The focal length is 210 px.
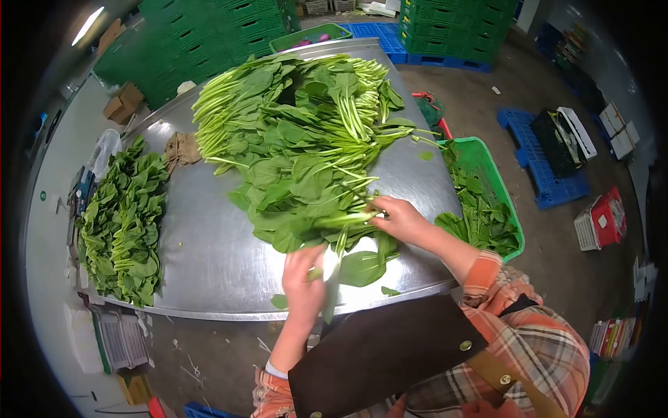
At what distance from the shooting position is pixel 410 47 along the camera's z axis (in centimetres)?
161.2

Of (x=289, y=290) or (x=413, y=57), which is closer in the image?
(x=289, y=290)

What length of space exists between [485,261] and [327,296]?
332 mm

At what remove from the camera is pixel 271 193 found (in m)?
0.534

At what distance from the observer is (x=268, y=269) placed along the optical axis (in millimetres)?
535

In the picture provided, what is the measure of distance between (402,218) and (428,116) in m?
1.142

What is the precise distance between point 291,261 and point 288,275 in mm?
22

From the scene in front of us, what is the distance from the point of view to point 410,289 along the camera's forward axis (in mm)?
482

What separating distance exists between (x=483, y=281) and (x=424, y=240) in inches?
5.16

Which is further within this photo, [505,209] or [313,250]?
[505,209]

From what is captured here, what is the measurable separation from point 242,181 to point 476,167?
1079 mm

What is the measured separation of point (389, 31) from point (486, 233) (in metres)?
2.518

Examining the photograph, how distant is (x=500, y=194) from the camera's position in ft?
2.565

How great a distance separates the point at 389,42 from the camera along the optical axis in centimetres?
177.3

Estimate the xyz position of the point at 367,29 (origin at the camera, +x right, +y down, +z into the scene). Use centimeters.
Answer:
(36.2, -227.3, 190.5)

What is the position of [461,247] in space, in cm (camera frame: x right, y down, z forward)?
(20.9, 5.9, 31.8)

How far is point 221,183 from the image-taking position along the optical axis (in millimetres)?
638

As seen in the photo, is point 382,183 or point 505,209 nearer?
point 382,183

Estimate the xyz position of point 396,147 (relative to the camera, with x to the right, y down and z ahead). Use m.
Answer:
(0.176, -0.198, 0.608)

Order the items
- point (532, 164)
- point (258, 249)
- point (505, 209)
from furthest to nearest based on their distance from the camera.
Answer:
point (532, 164)
point (505, 209)
point (258, 249)

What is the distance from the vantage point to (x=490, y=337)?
163mm

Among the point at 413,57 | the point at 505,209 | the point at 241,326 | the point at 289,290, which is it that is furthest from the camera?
the point at 413,57

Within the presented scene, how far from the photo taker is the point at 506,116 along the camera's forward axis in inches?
55.85
